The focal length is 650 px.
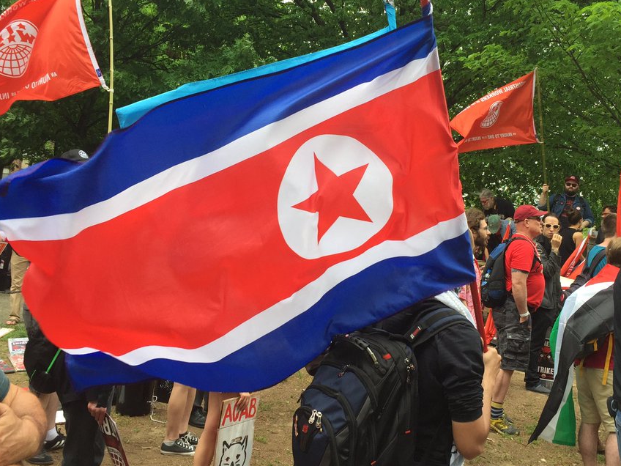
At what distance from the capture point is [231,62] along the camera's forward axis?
1300cm

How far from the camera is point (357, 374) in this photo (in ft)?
6.97

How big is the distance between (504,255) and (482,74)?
7702 mm

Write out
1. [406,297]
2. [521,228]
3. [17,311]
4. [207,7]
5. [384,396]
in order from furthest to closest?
[207,7]
[17,311]
[521,228]
[406,297]
[384,396]

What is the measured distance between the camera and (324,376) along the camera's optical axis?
2192 millimetres

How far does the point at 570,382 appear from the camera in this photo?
16.4ft

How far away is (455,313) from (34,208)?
72.6 inches

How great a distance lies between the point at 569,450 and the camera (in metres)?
6.47

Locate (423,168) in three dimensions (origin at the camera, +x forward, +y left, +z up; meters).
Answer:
(2.79, -0.49, 0.28)

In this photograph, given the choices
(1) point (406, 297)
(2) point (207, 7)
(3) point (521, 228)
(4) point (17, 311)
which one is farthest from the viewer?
(2) point (207, 7)

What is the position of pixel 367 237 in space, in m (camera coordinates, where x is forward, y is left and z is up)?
(2.67, -0.24, -0.02)

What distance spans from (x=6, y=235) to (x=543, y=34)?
10813 millimetres

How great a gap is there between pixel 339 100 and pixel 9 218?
1521mm

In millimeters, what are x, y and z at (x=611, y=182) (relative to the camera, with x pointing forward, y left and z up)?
(14009, -6638, 1123)

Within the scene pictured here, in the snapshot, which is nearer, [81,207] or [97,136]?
[81,207]

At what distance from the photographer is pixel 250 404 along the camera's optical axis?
4.52m

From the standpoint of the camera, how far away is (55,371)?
12.8 ft

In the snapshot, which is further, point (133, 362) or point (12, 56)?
point (12, 56)

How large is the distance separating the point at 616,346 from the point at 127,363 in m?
2.42

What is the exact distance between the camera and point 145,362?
265 centimetres

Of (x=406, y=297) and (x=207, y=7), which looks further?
(x=207, y=7)

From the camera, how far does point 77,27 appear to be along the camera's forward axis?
6958 millimetres

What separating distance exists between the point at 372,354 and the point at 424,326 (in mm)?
309
